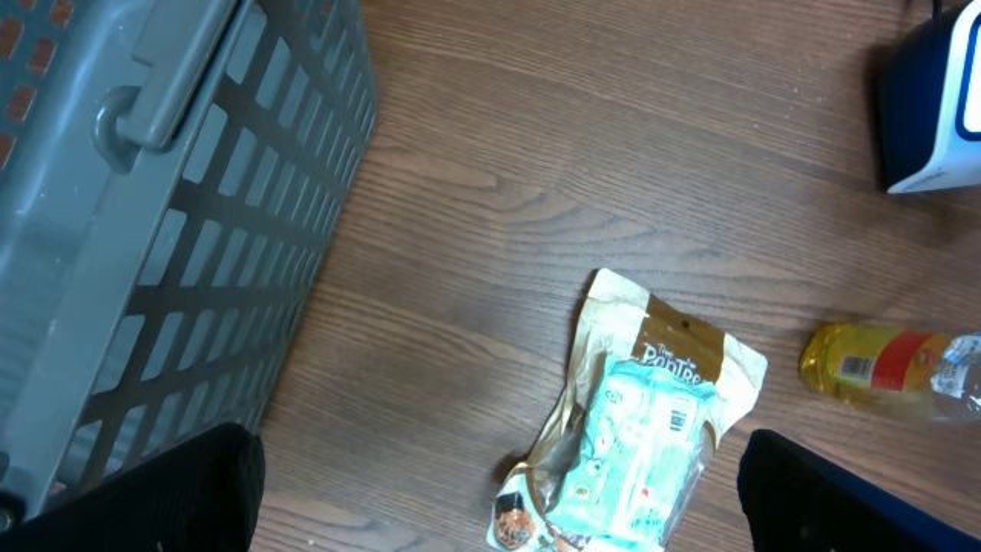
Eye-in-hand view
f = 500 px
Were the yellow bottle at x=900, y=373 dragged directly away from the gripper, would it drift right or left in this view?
right
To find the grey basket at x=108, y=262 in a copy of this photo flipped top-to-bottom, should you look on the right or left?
left
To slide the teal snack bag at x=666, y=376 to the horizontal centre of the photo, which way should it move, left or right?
left
